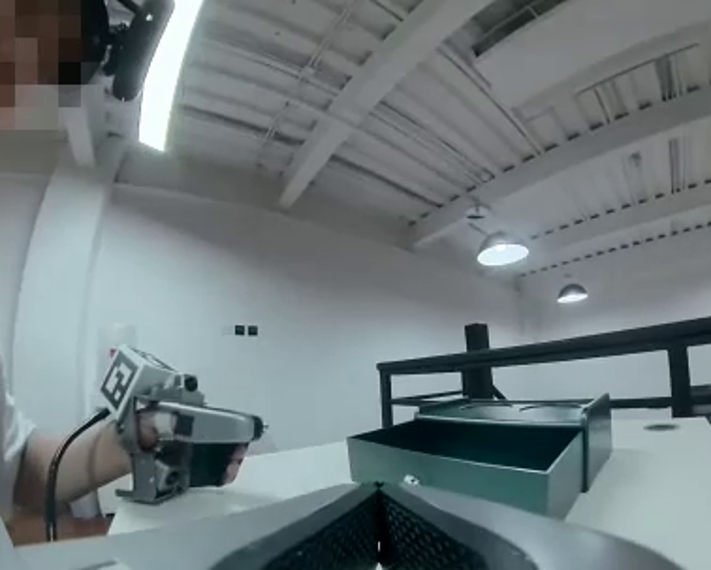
Of the spot at pixel column 352, row 552 and the spot at pixel column 196, row 311, which lies nearer to the camera? Reply in plain English.
Between the spot at pixel column 352, row 552 and the spot at pixel column 196, row 311, the one closer to the camera is the spot at pixel column 352, row 552.
How far is the spot at pixel column 604, row 185 from me, looking through this camera in m? A rough figure will do. Reply in plain English.
The z-distance from the camera to the spot at pixel column 604, row 185 is 2.8 m.
Along the viewing direction, how far away is the spot at pixel column 343, row 221 in m? A rough figure will do. Reply in plain English.
From where the picture was taken, the spot at pixel column 343, row 221 is about 3.6 m away.
How far away does the spot at pixel column 570, row 269 sit from the point where this was shot in m? A rough figure will do. Reply in plain English.
The range from the camera to the spot at pixel column 570, row 269 is 4.6 m.
What's the distance to the spot at pixel column 458, row 318 from the camera position in m? A rough figure will do. Reply in plain English.
The distance from the camera to the spot at pixel column 458, row 318 is 4.1 m.
Say the depth of the spot at pixel column 237, row 301. Use m. A rough figure will do. Reply in plain English.
The camera is separated from the spot at pixel column 237, row 301 by 2.7 m.
Tell me the distance between the spot at pixel column 343, row 221 and the spot at pixel column 237, row 301. Use m. A rough figure will do. Reply in plain English.
A straight line from the spot at pixel column 343, row 221 to the spot at pixel column 237, row 301 would be 1.6 m long.
